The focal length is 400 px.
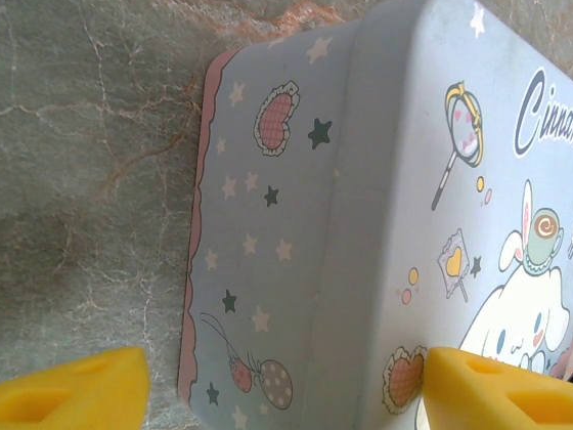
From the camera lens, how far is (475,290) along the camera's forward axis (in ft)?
0.337

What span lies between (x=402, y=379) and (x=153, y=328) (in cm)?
7.8

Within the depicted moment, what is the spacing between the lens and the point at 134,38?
0.108 meters

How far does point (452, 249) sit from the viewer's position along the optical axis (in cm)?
9.1

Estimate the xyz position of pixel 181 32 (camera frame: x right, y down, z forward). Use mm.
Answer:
(-31, -53, 117)

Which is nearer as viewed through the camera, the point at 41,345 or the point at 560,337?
the point at 41,345

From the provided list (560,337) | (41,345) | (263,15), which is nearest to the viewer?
(41,345)

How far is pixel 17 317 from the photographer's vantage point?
10.0cm

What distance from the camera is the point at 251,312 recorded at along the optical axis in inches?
4.11

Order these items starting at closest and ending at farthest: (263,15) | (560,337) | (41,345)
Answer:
(41,345)
(263,15)
(560,337)

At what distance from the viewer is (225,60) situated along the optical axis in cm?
11.8

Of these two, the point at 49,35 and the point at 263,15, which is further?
the point at 263,15

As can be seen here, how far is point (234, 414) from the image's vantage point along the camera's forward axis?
109 millimetres

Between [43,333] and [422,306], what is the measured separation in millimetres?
96

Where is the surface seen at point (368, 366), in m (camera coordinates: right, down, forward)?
(0.016, 0.029, 0.077)

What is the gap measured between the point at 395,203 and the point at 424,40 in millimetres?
29

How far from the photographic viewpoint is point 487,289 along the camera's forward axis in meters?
0.108

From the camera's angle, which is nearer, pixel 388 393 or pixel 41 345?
pixel 388 393

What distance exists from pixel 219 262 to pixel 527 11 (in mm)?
294

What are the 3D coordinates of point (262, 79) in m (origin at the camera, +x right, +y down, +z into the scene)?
(-0.006, -0.035, 0.103)

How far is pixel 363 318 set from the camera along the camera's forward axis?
0.252 ft

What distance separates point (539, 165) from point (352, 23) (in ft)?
0.236

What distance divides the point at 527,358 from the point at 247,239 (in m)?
0.114
